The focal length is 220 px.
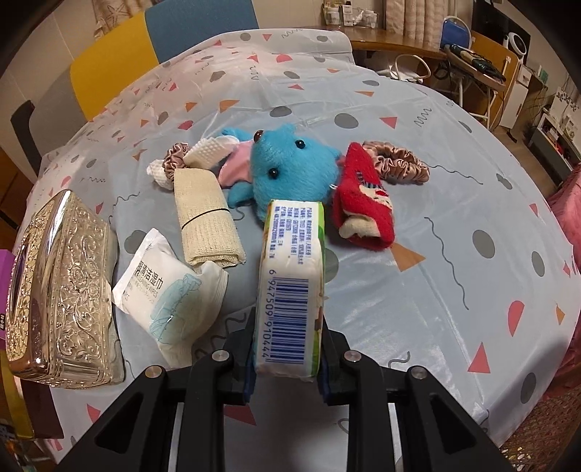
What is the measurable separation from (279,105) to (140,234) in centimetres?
25.5

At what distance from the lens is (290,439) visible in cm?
11.3

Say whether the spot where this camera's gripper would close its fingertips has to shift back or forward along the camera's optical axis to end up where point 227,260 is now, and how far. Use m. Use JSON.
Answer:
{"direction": "forward", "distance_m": 0.039}

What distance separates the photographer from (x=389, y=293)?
15.0 centimetres

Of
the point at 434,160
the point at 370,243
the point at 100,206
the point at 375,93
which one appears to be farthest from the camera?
the point at 375,93

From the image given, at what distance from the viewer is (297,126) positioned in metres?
0.248

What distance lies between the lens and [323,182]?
15.5 cm

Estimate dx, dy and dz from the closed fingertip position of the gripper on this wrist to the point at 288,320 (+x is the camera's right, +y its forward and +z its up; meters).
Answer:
(0.000, -0.044, 0.010)

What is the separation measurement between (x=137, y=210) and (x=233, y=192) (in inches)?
5.32

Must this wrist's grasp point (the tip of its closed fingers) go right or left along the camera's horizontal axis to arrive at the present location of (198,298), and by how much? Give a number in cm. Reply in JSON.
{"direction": "left", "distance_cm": 5.9}

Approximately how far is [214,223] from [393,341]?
0.522 feet

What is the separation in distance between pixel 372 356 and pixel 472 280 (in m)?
0.113

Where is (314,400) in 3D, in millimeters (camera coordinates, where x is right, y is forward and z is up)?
(19, 125, -97)

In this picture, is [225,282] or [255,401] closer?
[255,401]

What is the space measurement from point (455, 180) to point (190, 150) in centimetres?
28.3

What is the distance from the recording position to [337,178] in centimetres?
16.1

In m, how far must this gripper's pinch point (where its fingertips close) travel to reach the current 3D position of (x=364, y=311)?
0.058

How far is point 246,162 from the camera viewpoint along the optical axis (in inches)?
7.41

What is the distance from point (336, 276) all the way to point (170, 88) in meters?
0.501

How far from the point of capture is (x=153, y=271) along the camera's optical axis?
0.151m

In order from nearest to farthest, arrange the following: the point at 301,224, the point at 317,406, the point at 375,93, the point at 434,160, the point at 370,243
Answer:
the point at 301,224 < the point at 317,406 < the point at 370,243 < the point at 434,160 < the point at 375,93

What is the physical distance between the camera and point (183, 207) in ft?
0.570

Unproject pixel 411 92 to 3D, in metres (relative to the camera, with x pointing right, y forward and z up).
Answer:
(0.226, 0.272, 0.288)

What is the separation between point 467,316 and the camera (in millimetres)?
129

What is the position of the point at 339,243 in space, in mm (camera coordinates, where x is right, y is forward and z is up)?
(43, 174, 9)

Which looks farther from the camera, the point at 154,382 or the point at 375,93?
the point at 375,93

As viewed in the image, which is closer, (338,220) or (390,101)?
(338,220)
